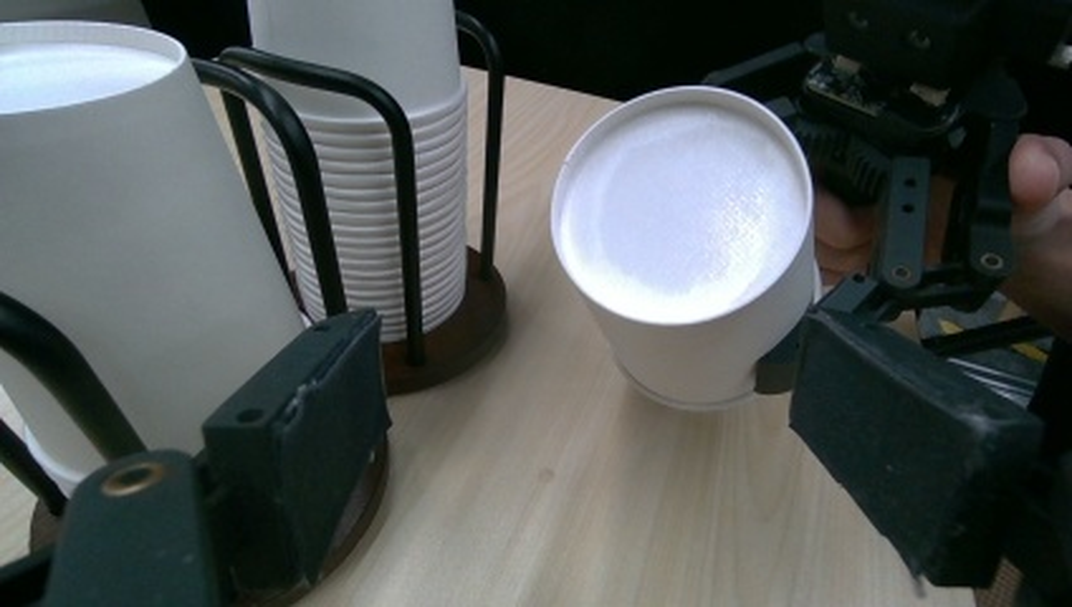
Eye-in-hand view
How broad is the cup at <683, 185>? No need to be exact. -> 5 cm.
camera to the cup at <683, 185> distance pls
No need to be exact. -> 12 cm.
